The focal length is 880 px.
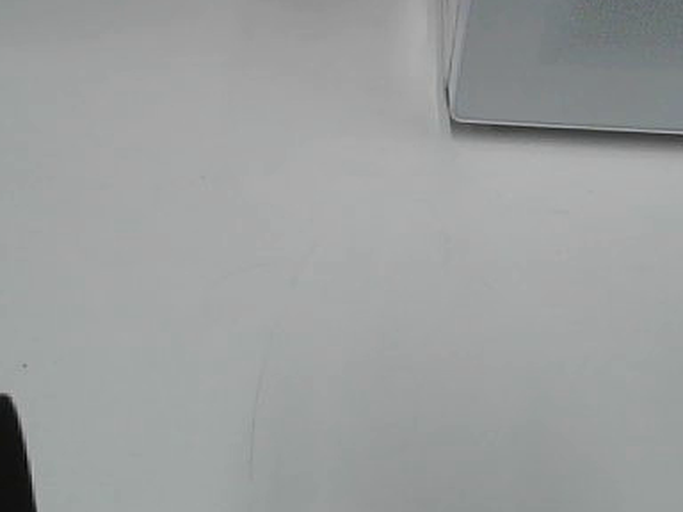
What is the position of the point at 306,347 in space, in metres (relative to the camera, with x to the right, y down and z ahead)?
(-0.017, 0.046, 0.438)

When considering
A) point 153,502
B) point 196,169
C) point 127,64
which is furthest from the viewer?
point 127,64

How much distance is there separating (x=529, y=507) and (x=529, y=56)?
246 millimetres

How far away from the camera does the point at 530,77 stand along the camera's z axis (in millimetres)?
500

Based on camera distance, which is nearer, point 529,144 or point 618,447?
point 618,447

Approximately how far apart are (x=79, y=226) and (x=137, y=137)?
3.01 inches

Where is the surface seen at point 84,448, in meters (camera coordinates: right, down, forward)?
(-0.115, 0.087, 0.399)

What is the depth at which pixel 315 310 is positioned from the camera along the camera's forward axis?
17.82 inches

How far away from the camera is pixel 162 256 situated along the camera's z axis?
0.48 meters

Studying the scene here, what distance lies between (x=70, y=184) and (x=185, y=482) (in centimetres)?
20.6

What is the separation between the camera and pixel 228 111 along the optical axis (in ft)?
1.83

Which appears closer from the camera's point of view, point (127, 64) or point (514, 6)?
point (514, 6)

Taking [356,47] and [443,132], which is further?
[356,47]

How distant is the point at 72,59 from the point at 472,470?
0.38 metres

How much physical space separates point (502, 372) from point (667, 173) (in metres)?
0.18

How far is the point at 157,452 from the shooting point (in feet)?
1.31

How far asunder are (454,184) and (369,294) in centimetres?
9.9

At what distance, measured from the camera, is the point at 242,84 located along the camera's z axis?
0.57m

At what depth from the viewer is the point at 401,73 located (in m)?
0.58

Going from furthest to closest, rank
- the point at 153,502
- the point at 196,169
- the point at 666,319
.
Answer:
1. the point at 196,169
2. the point at 666,319
3. the point at 153,502

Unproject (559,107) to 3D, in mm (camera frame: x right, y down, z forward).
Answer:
(129, -88, 517)

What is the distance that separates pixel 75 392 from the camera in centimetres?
41.9

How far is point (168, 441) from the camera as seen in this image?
0.40 meters
